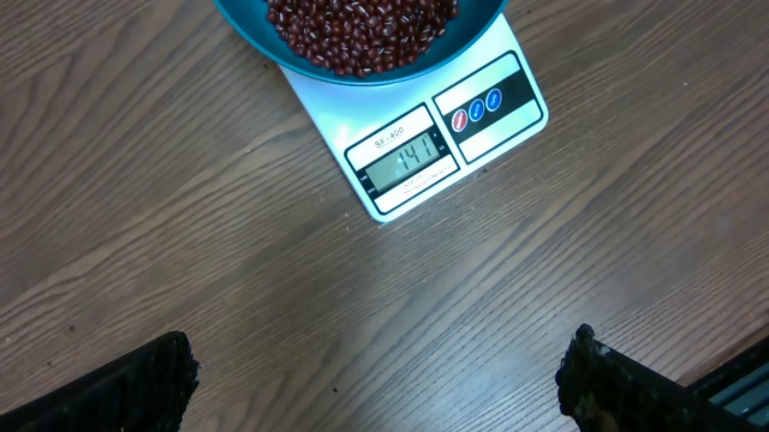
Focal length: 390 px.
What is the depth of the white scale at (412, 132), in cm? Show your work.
Physical size ≈ 15.3 cm
Opposite edges: (331, 149), (515, 38)
Size in the image = √((515 − 331)² + (149 − 38)²) = 215 px
Depth = focal length × physical size / size in the image = 390 × 15.3 / 215 = 27.8 cm
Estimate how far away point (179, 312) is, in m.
0.302
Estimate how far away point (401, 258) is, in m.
0.310
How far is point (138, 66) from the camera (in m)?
0.281
